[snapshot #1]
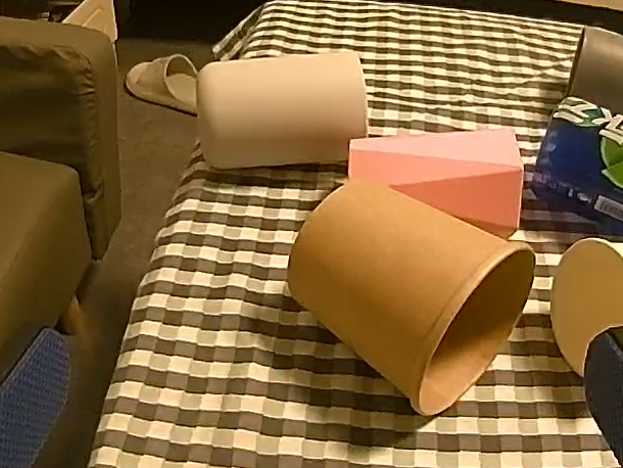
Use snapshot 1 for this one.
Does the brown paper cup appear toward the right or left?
right
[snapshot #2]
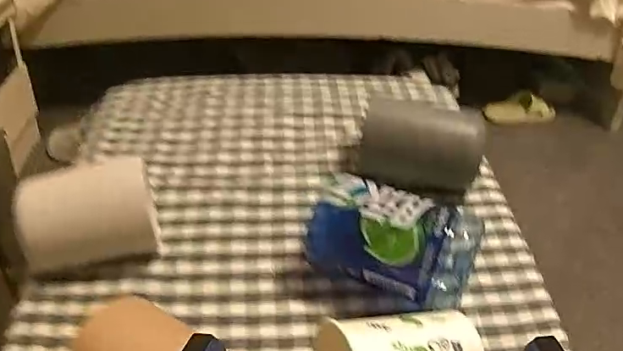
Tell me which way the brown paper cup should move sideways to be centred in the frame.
right
